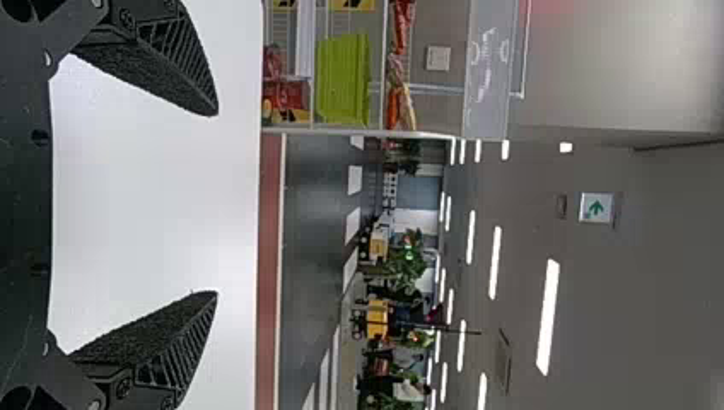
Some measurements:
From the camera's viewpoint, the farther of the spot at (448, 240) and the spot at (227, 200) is the spot at (448, 240).
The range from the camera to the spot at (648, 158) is 2.60 metres.
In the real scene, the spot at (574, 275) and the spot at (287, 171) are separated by 2.88 metres, point to point.
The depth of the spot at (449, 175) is 8.71 metres.
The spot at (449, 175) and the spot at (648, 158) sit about 6.12 metres from each other.
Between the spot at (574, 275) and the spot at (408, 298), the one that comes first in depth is the spot at (574, 275).
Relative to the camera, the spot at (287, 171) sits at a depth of 3.23 metres.
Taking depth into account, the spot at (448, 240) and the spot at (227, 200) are 8.66 metres apart.
